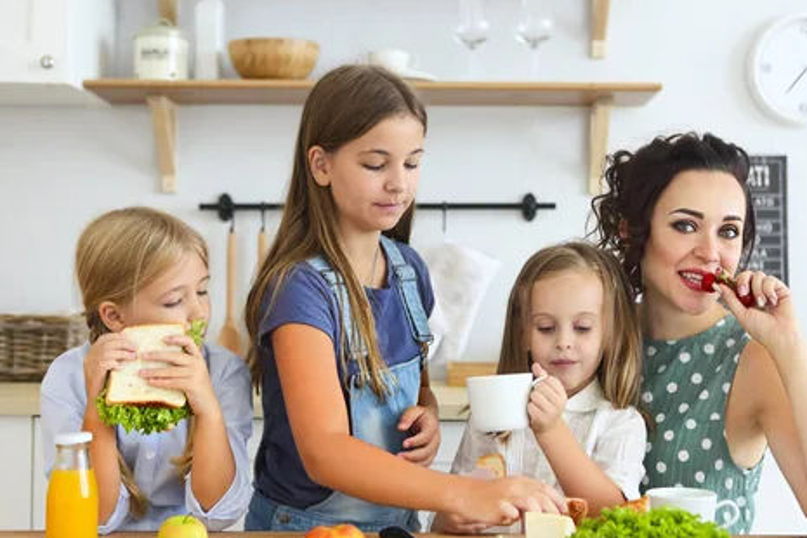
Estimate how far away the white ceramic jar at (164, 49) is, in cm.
317.2
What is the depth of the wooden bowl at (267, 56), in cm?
315.6
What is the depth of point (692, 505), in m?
1.44
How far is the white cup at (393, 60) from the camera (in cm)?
312.5
